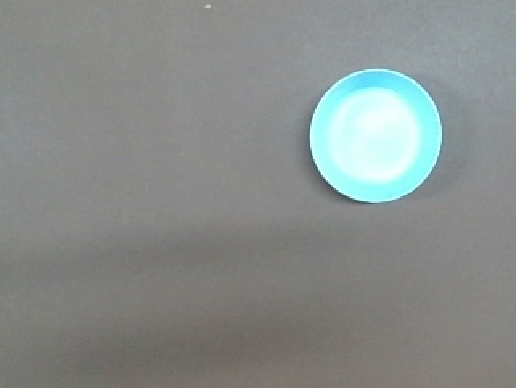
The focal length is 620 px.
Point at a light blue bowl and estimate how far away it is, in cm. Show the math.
Pixel: (376, 134)
Endpoints: (376, 70), (376, 202)
Size in the image = 202 − 70 = 132 px
Physical size ≈ 12.3 cm
Depth = focal length × physical size / size in the image = 620 × 12.3 / 132 = 57.8 cm
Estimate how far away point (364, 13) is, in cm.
58.3
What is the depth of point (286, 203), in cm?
62.4
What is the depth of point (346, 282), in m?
0.64
